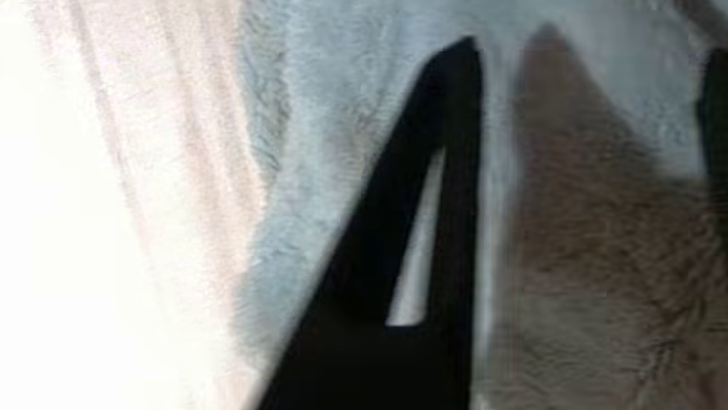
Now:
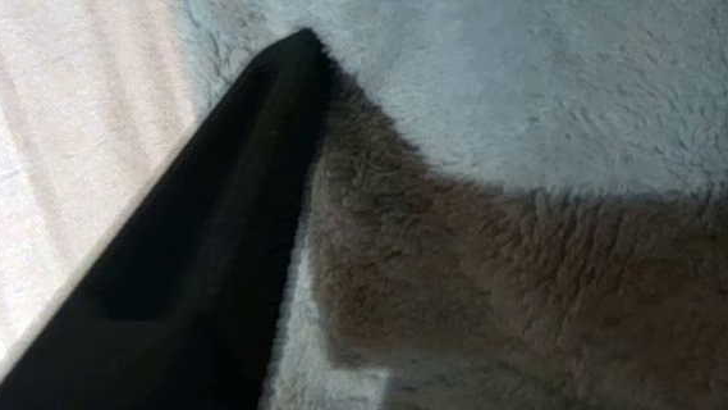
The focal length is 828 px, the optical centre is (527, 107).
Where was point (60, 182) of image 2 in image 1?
[143, 189]
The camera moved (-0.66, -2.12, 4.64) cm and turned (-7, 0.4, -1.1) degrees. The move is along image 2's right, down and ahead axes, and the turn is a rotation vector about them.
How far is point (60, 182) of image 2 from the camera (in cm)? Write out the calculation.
Same point in image 1: (143, 189)
Lens distortion: small
With the camera's turn undone = (143, 189) rotated by (7, -0.4, 1.1) degrees = (137, 80)
Parallax in y = 80 - 182 = -102 px
Pixels from centre = 80 - 107 = -27 px
Depth = (focal length · move down - pixels from centre · move ahead) / parallax = (828 · (-2.12) - (-27) · 4.64) / (-102) = (-1755.36 - (-125.28)) / (-102) = -1630.08 / (-102) = 16.0 cm
